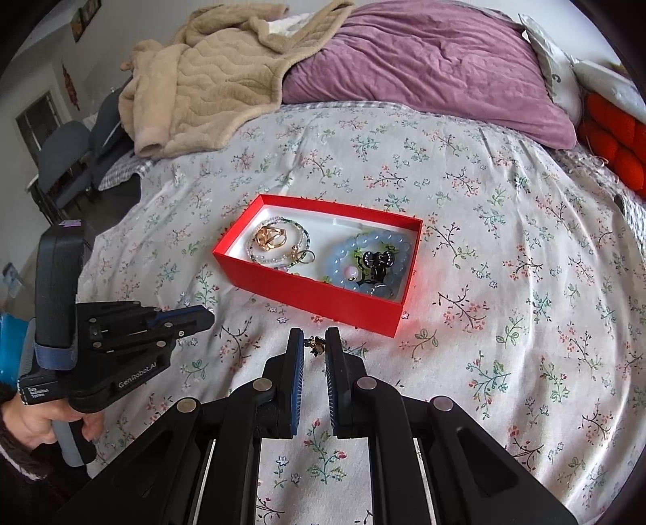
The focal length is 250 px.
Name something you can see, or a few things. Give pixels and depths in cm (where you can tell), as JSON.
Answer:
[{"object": "flowered bedspread", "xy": [505, 283], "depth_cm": 20.4}, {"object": "small ring", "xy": [306, 256]}, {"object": "small dark earring", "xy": [316, 346]}, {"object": "thin bead bracelet", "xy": [283, 242]}, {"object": "pale blue bead bracelet", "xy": [370, 263]}]

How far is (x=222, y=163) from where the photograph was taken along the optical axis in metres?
0.454

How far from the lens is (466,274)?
22.3cm

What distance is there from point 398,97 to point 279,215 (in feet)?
1.549

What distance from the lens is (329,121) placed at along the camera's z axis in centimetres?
40.6

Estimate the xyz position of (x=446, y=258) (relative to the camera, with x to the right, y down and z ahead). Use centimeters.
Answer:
(13.9, -1.5, 23.8)

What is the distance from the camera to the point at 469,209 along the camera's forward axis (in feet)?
0.874

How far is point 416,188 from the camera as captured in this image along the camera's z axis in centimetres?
30.8

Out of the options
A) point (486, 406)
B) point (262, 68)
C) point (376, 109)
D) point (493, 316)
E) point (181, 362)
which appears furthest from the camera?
point (262, 68)

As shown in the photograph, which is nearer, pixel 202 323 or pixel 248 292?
pixel 202 323

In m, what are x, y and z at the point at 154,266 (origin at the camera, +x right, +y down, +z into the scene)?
(-0.240, -0.009, 0.312)

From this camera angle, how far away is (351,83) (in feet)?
1.586

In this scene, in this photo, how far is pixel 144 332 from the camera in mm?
146

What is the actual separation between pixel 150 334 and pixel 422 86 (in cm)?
66.8

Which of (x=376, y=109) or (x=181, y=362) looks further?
(x=376, y=109)

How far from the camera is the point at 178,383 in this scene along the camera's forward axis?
0.667ft

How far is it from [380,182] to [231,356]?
29.0 cm

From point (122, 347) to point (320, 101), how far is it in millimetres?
681
